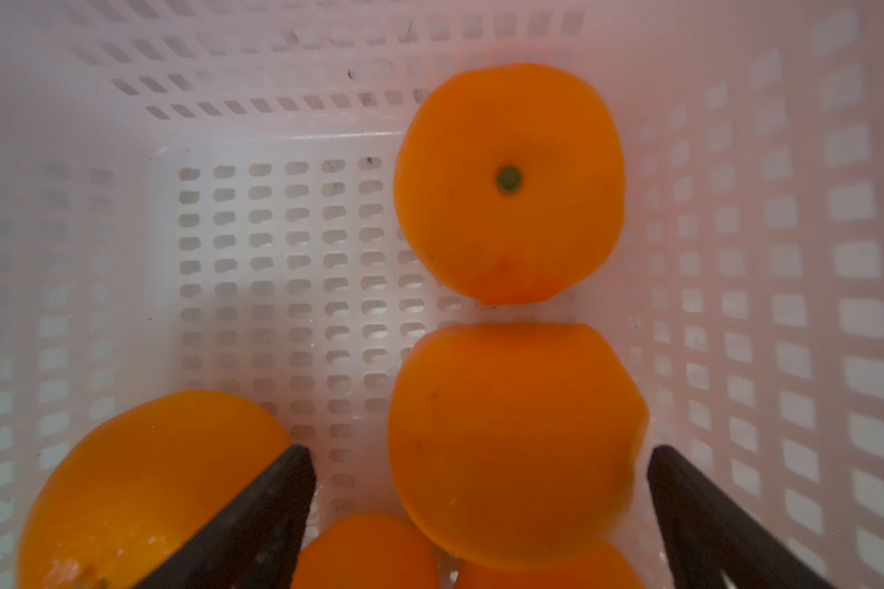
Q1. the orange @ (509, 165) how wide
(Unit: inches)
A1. 2.7in.

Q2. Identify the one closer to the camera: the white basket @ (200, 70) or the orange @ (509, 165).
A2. The orange.

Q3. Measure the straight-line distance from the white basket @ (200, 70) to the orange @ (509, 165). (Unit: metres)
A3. 0.115m.

